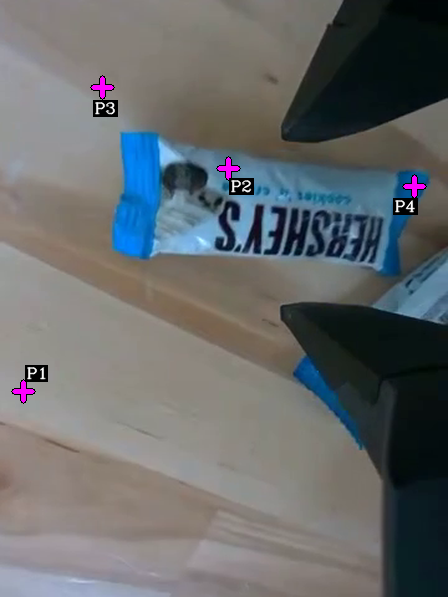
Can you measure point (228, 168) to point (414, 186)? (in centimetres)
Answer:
6.2
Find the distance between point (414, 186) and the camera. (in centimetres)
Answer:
12.2
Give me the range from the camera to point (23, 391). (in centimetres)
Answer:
11.7
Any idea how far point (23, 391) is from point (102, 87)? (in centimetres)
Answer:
8.9
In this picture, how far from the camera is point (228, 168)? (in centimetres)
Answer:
10.2
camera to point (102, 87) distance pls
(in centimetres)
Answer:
10.7
